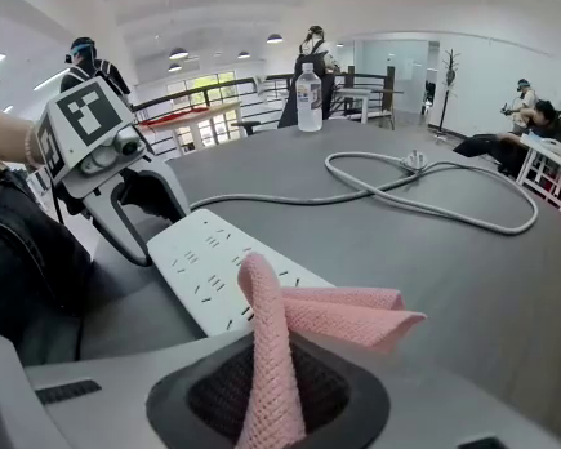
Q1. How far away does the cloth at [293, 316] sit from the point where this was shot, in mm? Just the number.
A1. 112

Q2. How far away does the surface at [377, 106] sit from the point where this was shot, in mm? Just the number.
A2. 3845

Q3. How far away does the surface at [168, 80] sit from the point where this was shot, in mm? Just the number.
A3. 3859

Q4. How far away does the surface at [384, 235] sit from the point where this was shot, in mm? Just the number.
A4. 207

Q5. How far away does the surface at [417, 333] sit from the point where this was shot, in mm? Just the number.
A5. 121

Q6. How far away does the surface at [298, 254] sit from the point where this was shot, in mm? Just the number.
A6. 199

